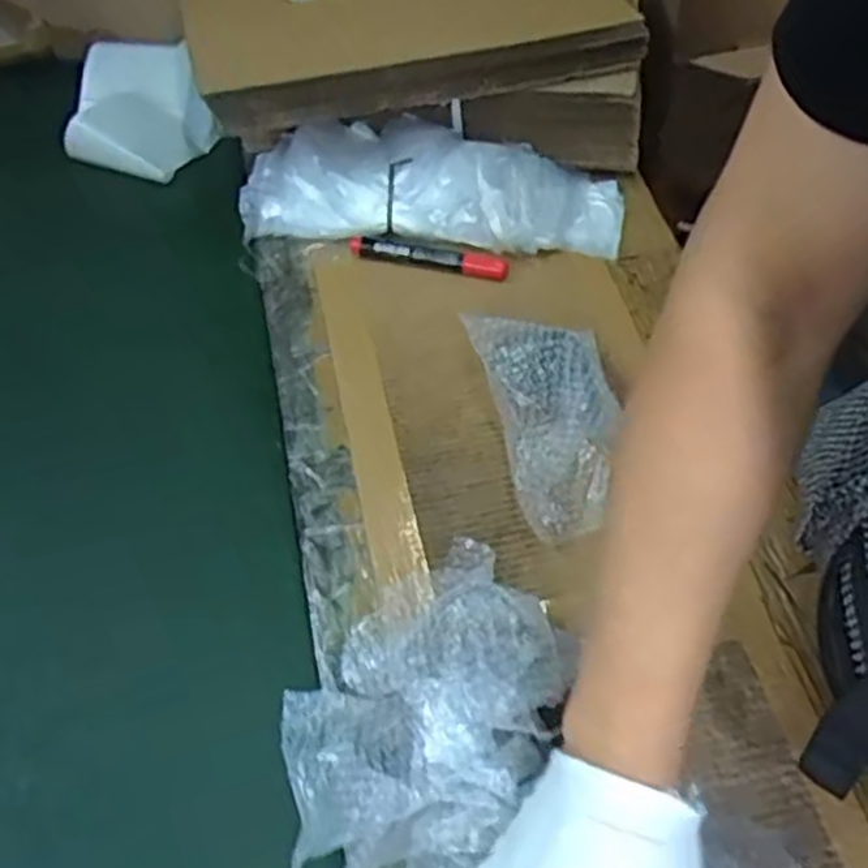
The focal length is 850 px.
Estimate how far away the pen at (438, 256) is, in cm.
70.9
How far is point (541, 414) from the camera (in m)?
0.553
